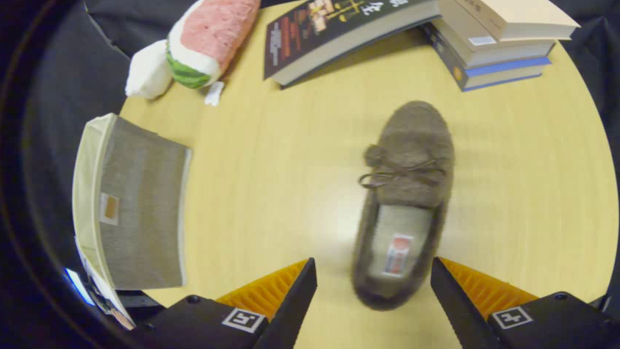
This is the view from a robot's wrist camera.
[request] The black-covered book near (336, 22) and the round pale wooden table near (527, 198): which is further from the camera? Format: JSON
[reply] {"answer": "black-covered book"}
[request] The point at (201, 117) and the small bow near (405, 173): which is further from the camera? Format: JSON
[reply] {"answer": "point at (201, 117)"}
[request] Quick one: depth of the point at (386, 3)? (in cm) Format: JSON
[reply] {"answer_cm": 21.2}
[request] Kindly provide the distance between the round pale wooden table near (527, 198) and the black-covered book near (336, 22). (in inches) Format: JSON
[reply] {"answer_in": 14.3}
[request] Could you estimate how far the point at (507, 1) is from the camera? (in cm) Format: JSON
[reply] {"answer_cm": 12.5}
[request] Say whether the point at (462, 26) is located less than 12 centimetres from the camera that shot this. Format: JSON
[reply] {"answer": false}
